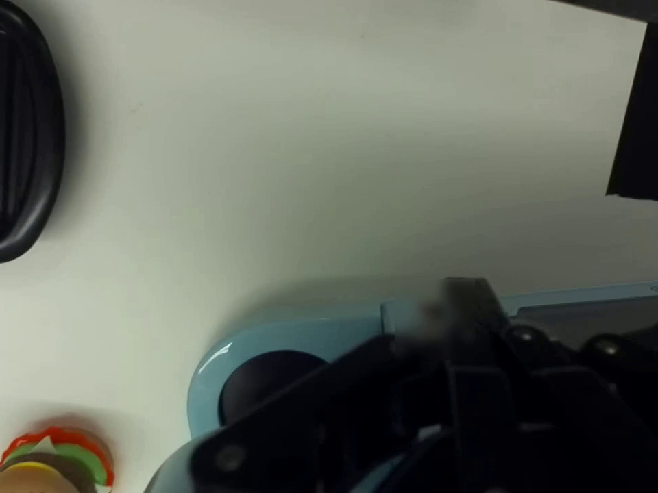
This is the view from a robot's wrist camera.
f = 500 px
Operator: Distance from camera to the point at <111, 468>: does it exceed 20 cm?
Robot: yes
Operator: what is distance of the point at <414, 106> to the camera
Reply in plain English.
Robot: It's roughly 32.3 cm from the lens.
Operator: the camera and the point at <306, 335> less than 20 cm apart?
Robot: no
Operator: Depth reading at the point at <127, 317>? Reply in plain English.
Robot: I'd say 36.1 cm.
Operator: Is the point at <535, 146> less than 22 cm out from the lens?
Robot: no
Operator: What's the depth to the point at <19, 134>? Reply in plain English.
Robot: The camera is 33.2 cm from the point at <19, 134>.
